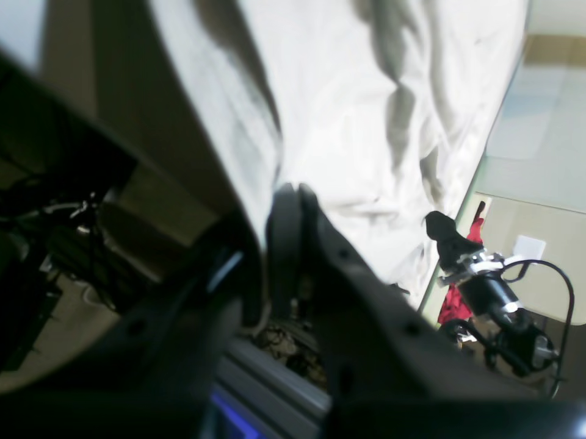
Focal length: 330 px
What's the z-distance of the point at x=514, y=91 from the camera in millimetres?
864
So how far is the point at x=387, y=336 from the point at x=58, y=29 in millimetres?
115
How far does the point at x=264, y=421 lie from the point of view of this shot in millimetres?
351
What depth would a depth sensor at the camera report for the point at x=420, y=148 in millimetres?
365
By what amount is the point at x=58, y=29 deeper than the point at x=387, y=336 in millimetres?
26
What is the Euclidean distance between the point at x=264, y=421 and the point at x=70, y=347 in millimetres?
788
